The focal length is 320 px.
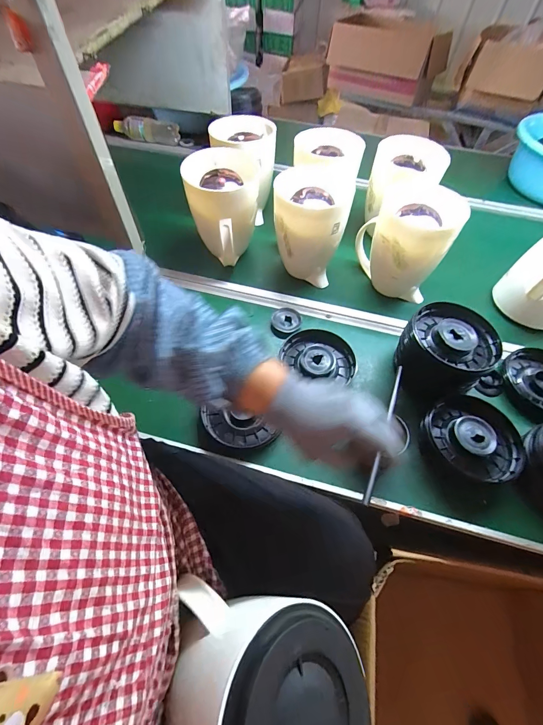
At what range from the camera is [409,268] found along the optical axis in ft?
2.02

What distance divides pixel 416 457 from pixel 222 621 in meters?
0.38

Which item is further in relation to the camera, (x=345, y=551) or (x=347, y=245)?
(x=347, y=245)

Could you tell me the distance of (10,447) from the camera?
17.4 cm

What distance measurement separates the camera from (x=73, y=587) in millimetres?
179

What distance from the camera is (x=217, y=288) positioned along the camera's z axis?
673mm

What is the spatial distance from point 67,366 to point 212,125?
2.167ft

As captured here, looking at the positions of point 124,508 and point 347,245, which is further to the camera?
point 347,245

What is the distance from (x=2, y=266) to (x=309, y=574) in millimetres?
403

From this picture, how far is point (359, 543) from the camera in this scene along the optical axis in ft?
1.25

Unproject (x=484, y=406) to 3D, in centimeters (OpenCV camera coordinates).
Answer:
(35.3, 7.3, 52.7)

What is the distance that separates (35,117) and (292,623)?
0.73 metres

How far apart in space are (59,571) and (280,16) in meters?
2.00

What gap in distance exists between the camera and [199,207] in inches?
23.61

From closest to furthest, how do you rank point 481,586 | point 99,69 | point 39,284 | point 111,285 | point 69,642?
point 69,642, point 39,284, point 111,285, point 99,69, point 481,586

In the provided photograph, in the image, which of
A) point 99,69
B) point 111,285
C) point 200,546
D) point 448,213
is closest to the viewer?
point 111,285

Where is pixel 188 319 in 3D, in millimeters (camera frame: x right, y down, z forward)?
(-81, -42, 310)

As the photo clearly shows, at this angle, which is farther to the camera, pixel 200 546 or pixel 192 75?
pixel 192 75

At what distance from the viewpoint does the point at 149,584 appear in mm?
234

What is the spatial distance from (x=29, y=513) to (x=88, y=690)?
0.10 metres

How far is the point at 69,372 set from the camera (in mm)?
220

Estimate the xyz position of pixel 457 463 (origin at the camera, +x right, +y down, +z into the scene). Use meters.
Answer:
(0.280, 0.152, 0.479)

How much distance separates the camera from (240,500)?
40.1 cm
